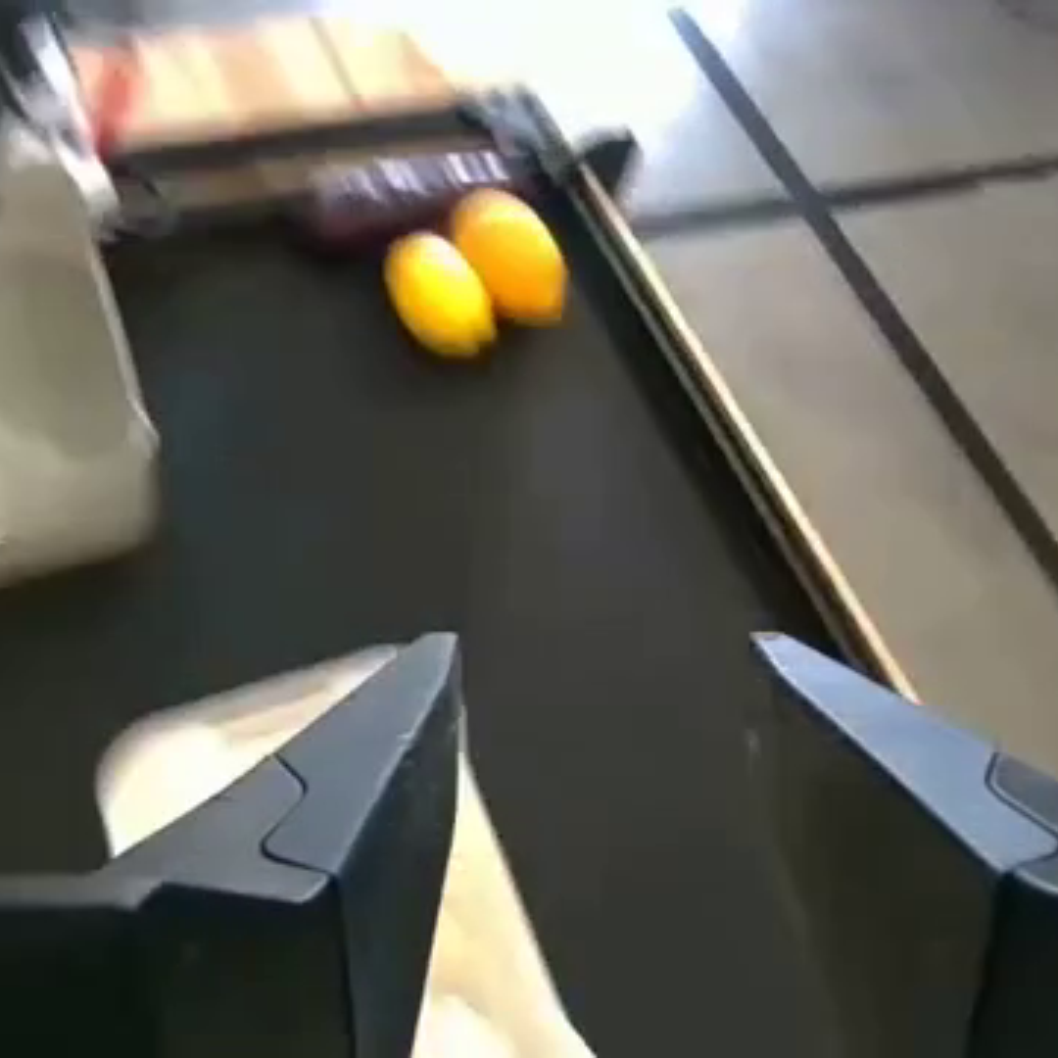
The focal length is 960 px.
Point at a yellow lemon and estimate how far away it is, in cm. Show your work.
Pixel: (436, 292)
Edge pixels: (401, 319), (477, 274)
Size in pixels = √((477 - 401)² + (319 - 274)²) = 88 px
Physical size ≈ 5.1 cm
Distance = focal length × physical size / size in pixels = 960 × 5.1 / 88 = 55.6 cm
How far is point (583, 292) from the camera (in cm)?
63.9
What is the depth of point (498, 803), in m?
0.47
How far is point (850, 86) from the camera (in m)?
2.27
